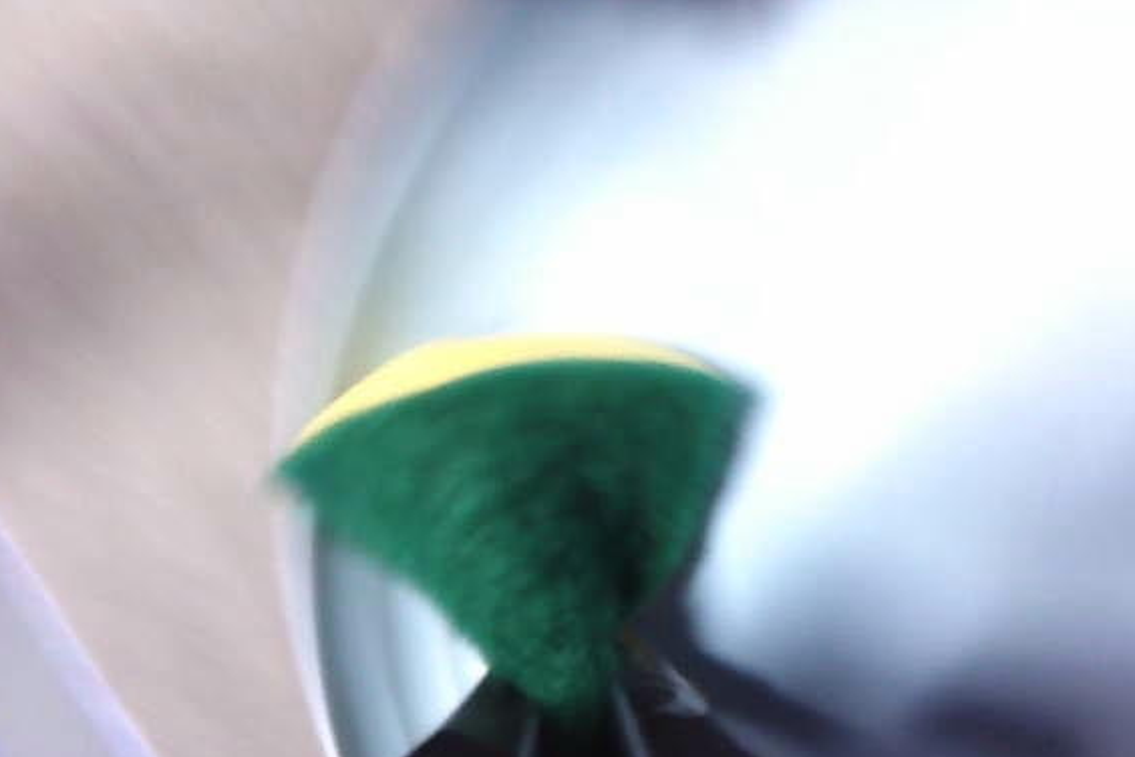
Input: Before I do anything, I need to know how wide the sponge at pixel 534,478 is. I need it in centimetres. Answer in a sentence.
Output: To fit around the sponge at pixel 534,478, the fingers should spread 6.0 cm.
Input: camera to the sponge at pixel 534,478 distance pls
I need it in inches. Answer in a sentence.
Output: The sponge at pixel 534,478 appears at a camera distance of 5.1 in.
